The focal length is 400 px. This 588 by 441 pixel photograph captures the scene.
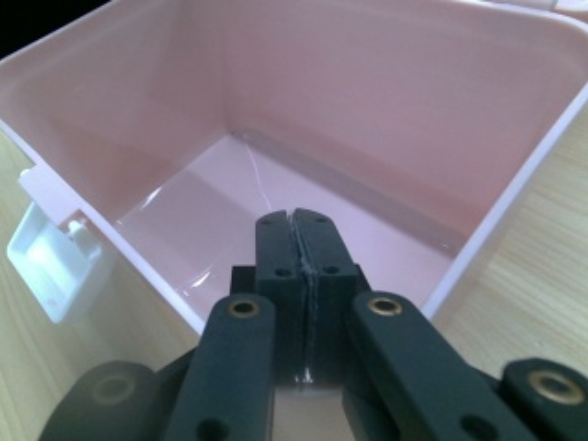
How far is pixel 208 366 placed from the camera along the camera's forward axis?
0.183 ft

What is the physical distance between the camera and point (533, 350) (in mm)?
204

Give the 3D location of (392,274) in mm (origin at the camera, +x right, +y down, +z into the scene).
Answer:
(55, 31, 233)

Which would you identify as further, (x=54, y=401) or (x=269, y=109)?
(x=269, y=109)

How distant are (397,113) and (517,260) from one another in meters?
0.106

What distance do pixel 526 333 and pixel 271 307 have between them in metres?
0.187

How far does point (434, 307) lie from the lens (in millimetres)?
76

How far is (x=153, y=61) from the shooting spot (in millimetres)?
240

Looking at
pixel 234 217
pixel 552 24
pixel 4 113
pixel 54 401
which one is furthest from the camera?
pixel 234 217

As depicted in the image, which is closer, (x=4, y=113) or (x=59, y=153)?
(x=4, y=113)

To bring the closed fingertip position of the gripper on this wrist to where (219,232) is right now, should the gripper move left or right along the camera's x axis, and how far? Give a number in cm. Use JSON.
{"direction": "left", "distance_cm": 4.8}

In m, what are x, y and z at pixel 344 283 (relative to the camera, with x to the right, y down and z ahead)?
(0.010, 0.012, 0.080)

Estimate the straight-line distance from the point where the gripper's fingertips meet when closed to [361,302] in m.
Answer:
0.042

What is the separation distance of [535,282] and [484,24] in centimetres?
13.7

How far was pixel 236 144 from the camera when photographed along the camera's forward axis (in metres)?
0.311

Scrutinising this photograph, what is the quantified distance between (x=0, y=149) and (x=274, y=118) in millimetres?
268

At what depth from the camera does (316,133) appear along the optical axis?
27.5 centimetres

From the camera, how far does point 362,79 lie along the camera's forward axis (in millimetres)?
220

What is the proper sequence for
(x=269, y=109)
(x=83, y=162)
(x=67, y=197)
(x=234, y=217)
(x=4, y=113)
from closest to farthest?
(x=67, y=197) → (x=4, y=113) → (x=83, y=162) → (x=234, y=217) → (x=269, y=109)

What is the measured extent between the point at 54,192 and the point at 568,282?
0.246 metres

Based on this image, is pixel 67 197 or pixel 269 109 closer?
pixel 67 197

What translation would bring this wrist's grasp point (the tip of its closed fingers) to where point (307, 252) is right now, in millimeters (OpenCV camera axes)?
(5, 1, -24)

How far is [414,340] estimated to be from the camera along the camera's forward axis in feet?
0.210

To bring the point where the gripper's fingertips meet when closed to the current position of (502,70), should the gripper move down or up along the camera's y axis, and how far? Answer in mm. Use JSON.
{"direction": "up", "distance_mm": 67}

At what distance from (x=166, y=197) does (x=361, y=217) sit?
13.8cm

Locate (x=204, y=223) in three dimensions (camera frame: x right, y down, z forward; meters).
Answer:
(-0.061, 0.002, 0.267)

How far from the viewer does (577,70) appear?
14.7 centimetres
